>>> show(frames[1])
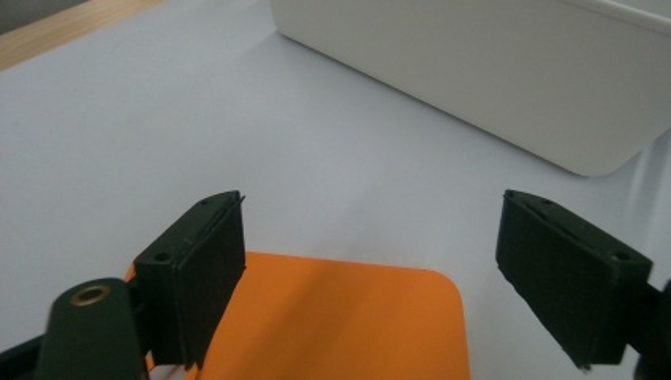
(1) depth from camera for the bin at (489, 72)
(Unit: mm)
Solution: The bin at (489, 72) sits about 191 mm away.
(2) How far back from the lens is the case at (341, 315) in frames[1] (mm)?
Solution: Estimated at 147 mm.
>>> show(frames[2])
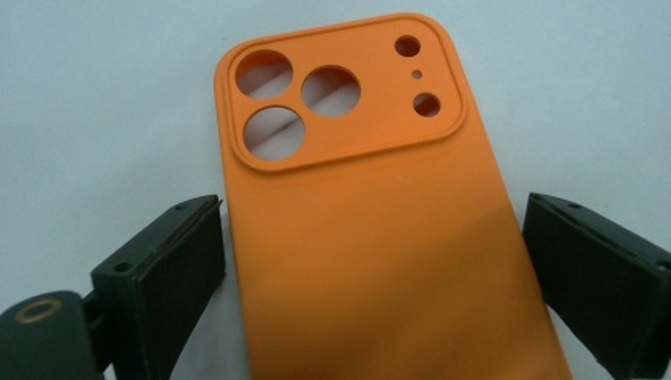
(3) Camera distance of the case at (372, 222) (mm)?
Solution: Close to 91 mm.
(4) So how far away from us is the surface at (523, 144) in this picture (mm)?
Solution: Close to 109 mm.
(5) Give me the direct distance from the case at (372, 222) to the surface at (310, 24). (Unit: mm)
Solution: About 77 mm.
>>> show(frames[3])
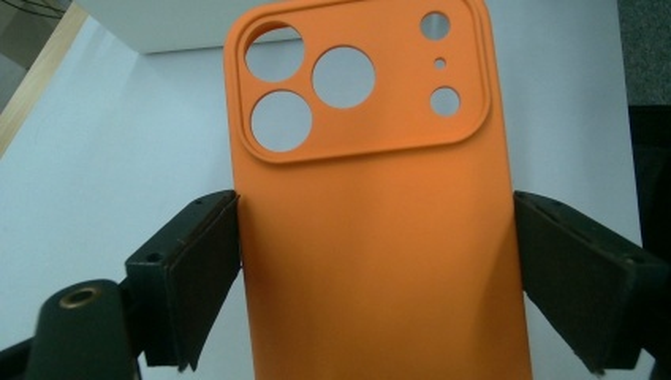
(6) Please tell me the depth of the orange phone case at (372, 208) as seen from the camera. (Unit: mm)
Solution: Looks like 85 mm.
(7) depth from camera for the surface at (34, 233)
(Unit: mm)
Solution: 278 mm.
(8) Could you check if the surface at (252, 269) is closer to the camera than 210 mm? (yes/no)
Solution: Yes.
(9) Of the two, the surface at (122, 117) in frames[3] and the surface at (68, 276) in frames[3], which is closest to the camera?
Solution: The surface at (68, 276) in frames[3], I think.
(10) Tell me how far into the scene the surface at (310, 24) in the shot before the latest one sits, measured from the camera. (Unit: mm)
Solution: 122 mm from the camera.
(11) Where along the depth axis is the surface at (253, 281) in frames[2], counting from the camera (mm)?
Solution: Looks like 86 mm.
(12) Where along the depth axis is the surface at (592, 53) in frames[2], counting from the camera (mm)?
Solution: I'd say 119 mm.
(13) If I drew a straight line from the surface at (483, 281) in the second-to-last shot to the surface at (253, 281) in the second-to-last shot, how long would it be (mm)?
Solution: The distance is about 56 mm.
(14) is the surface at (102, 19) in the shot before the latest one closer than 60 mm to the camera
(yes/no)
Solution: No.
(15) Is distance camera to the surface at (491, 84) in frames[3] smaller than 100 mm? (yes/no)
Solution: Yes.
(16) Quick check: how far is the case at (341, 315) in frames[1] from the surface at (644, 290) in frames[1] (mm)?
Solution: Roughly 106 mm in a straight line.
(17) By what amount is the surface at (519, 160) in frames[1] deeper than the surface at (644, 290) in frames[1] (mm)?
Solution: The gap is 151 mm.
